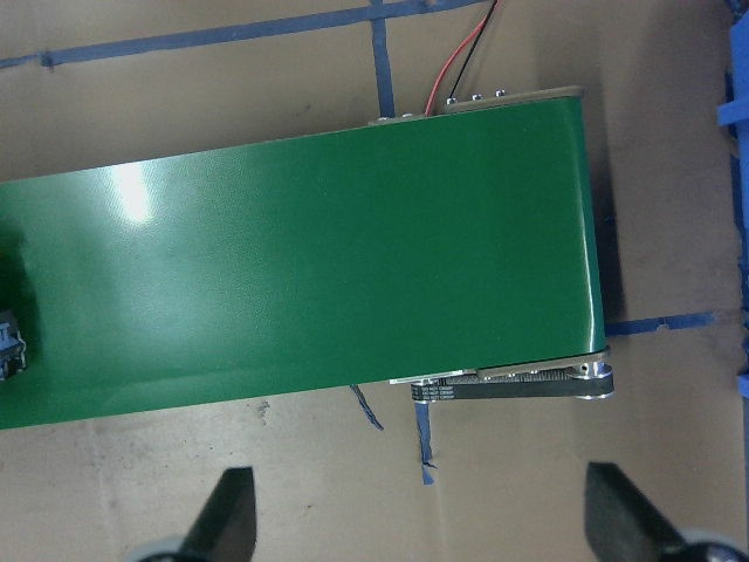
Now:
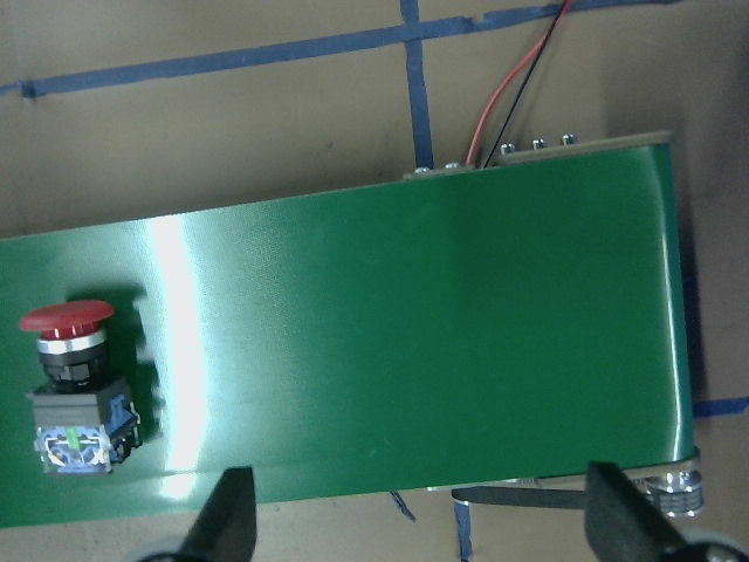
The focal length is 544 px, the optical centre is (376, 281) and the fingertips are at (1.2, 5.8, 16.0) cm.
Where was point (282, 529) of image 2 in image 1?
[267, 441]
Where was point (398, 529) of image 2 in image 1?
[368, 438]
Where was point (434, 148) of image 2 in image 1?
[396, 108]
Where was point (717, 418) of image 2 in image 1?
[634, 336]
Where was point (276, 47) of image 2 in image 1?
[263, 24]
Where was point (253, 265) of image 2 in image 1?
[222, 199]
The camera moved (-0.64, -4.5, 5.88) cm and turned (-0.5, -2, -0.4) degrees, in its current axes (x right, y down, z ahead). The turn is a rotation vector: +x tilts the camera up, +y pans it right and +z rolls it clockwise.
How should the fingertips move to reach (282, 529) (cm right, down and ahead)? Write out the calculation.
Same point in image 1: (267, 441)
Lens distortion: small
Without the rotation = (267, 441) rotated by (0.5, 2, 0.4) degrees = (286, 434)
Disparity in y = 434 - 529 = -95 px
Pixels from centre = 434 - 281 = 153 px
Depth = (focal length * move down - pixels from centre * move ahead) / disparity = (544 * (-4.5) - 153 * 5.88) / (-95) = (-2448 - 899.64) / (-95) = -3347.64 / (-95) = 35.2 cm
Right of the camera = (x - centre x) * depth / focal length = (282 - 376) * 35.2 / 544 = -6.1 cm
Down from the camera = (y - centre y) * depth / focal length = (529 - 281) * 35.2 / 544 = 16.0 cm
Offset = (right, down, depth) - fingertips = (-6.1, 16.0, 35.2) - (1.2, 5.8, 16.0) = (-7.3, 10.2, 19.2) cm
Between the fingers? no
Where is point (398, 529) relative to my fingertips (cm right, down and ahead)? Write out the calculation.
Same point in image 1: (368, 438)
Lens distortion: small
Without the rotation = (368, 438) rotated by (0.5, 2, 0.4) degrees = (386, 433)
Disparity in y = 433 - 529 = -96 px
Pixels from centre = 433 - 281 = 152 px
Depth = (focal length * move down - pixels from centre * move ahead) / disparity = (544 * (-4.5) - 152 * 5.88) / (-96) = (-2448 - 893.76) / (-96) = -3341.76 / (-96) = 34.8 cm
Right of the camera = (x - centre x) * depth / focal length = (398 - 376) * 34.8 / 544 = 1.4 cm
Down from the camera = (y - centre y) * depth / focal length = (529 - 281) * 34.8 / 544 = 15.9 cm
Offset = (right, down, depth) - fingertips = (1.4, 15.9, 34.8) - (1.2, 5.8, 16.0) = (0.2, 10.1, 18.8) cm
Between the fingers? no
